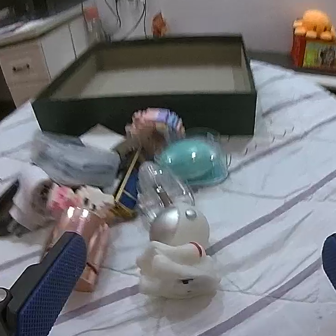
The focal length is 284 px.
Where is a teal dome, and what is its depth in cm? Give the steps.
Location: (194, 163)
Edge pixels: (182, 138), (204, 186)
Apparent span = sqrt((204 - 182)^2 + (186 - 138)^2) = 53 px
Real span ≈ 5.1 cm
Depth = focal length * real span / apparent span = 284 * 5.1 / 53 = 27.3 cm
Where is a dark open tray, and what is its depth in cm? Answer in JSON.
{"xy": [93, 110], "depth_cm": 31.3}
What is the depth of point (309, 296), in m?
0.173
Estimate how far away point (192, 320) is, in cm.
16.6
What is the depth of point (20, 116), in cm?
39.1
